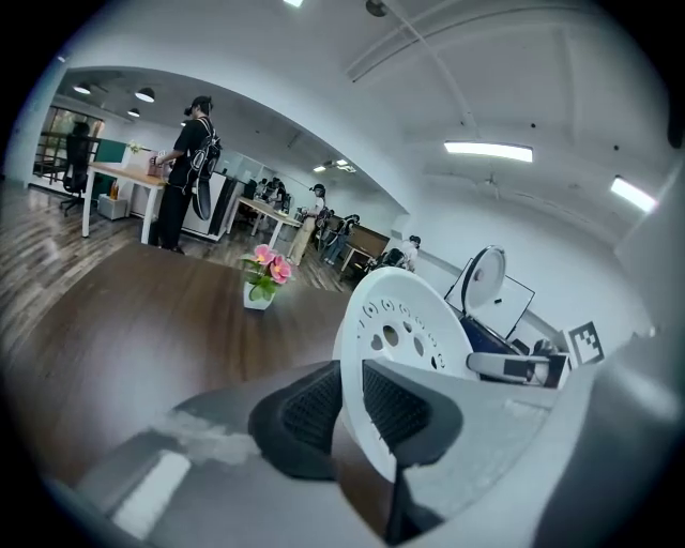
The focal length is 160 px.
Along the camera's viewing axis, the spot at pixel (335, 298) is 52.0 cm out.
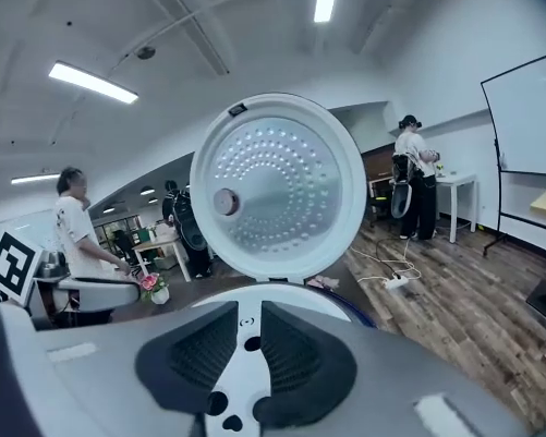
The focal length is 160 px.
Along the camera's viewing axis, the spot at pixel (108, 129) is 242.6 cm out.
